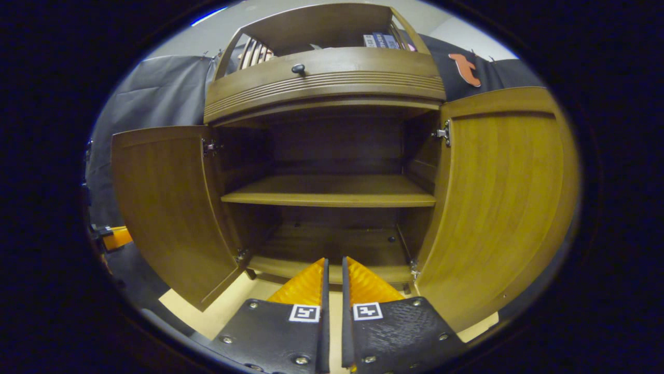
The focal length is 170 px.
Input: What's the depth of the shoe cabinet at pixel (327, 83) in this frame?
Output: 8.6 inches.
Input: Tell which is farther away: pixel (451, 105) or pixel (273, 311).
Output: Pixel (451, 105).
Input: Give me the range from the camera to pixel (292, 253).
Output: 19.2 inches.
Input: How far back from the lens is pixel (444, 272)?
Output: 7.8 inches.
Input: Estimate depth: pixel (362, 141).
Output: 20.5 inches.
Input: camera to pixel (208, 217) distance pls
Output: 11.6 inches.
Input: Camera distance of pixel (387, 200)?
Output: 10.9 inches.
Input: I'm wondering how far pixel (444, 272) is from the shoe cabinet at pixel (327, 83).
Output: 15.9 inches.
